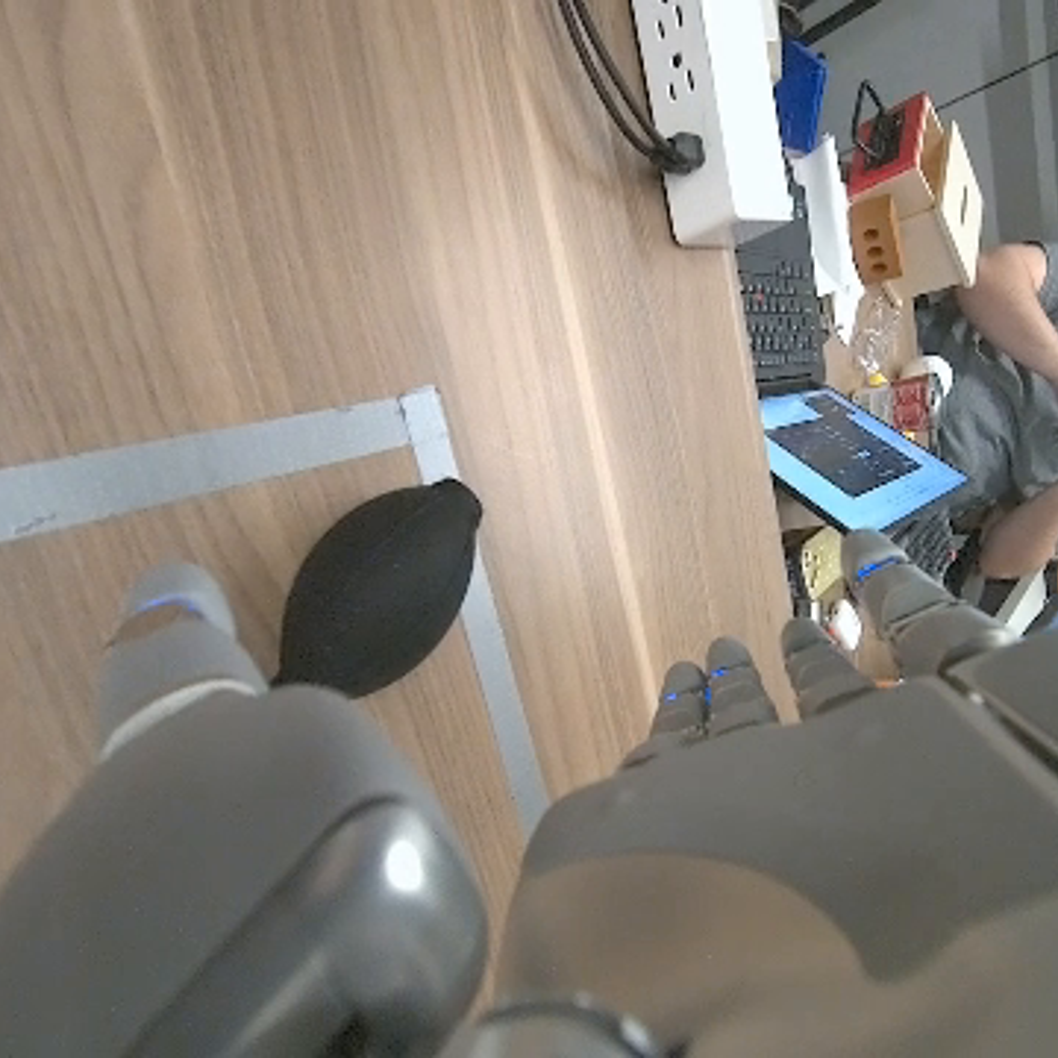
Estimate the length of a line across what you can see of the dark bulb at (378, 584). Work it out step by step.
Physical span ≈ 5.4 cm
Endpoints: (300, 570), (462, 599)
Span in pixels = √((462 − 300)² + (599 − 570)²) = 165 px
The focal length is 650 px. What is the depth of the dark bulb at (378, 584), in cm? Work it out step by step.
Depth = focal length × physical span / span in pixels = 650 × 5.4 / 165 = 21.3 cm
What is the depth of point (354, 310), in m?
0.257
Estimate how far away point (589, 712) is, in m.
0.343
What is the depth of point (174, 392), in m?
0.213
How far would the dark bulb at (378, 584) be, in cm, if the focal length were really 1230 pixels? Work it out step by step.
Depth = focal length × physical span / span in pixels = 1230 × 5.4 / 165 = 40.3 cm
